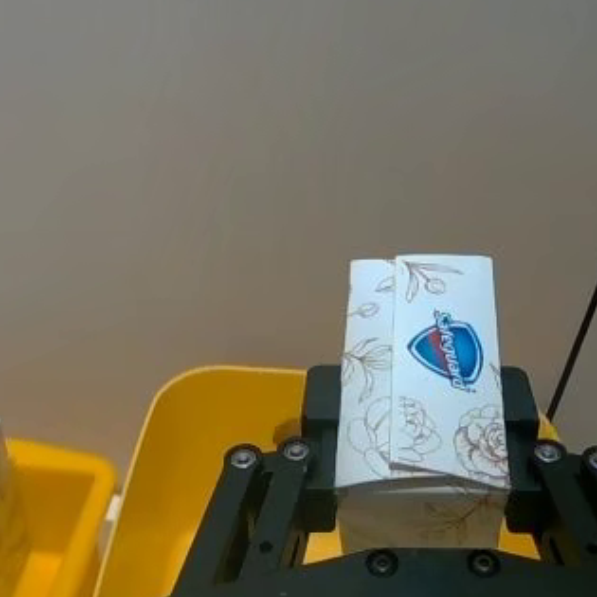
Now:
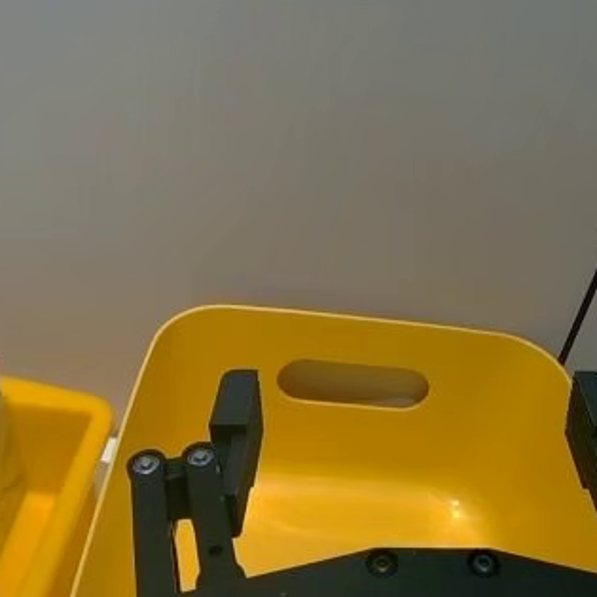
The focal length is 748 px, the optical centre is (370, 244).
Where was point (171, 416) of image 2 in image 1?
[172, 475]
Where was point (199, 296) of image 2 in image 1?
[200, 357]
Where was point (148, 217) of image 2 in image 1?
[151, 283]
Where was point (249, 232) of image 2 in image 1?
[247, 296]
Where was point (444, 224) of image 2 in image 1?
hidden
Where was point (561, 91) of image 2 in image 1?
[541, 162]
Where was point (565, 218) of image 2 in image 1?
[549, 279]
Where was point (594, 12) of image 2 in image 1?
[569, 90]
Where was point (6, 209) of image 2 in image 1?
[14, 277]
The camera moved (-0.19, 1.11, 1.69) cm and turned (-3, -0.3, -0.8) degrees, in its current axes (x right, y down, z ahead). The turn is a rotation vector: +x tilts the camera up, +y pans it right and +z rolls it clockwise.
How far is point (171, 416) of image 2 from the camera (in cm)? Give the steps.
In image 1: (172, 475)
Lens distortion: small
Corrected for the turn = (172, 475) rotated by (3, 0.3, 0.8) degrees = (176, 430)
Disparity in y = 430 - 416 = 14 px
Pixels from centre = 430 - 244 = 186 px
Depth = (focal length * move down - pixels from centre * move ahead) / disparity = (748 * 1.11 - 186 * 1.69) / 14 = (830.28 - 314.34) / 14 = 515.94 / 14 = 36.9 cm
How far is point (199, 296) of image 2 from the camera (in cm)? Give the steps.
In image 1: (200, 357)
Lens distortion: small
Corrected for the turn = (200, 357) rotated by (3, 0.3, 0.8) degrees = (204, 315)
Disparity in y = 315 - 296 = 19 px
Pixels from centre = 315 - 244 = 71 px
Depth = (focal length * move down - pixels from centre * move ahead) / disparity = (748 * 1.11 - 71 * 1.69) / 19 = (830.28 - 119.99) / 19 = 710.29 / 19 = 37.4 cm
